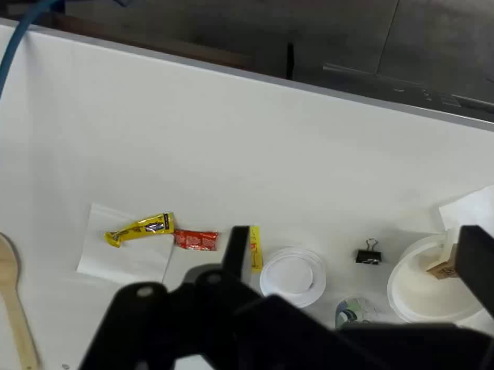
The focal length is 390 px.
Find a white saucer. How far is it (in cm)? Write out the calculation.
Position in the image: (293, 277)
Edge pixels: (265, 264), (325, 286)
Size in the image = sqrt((325 - 265)^2 + (286 - 264)^2) = 64 px
True size ≈ 9.4 cm
Depth = focal length * true size / size in the image = 390 * 9.4 / 64 = 57.3 cm
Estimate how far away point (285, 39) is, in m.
1.149
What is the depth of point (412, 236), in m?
0.539
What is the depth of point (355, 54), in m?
1.164
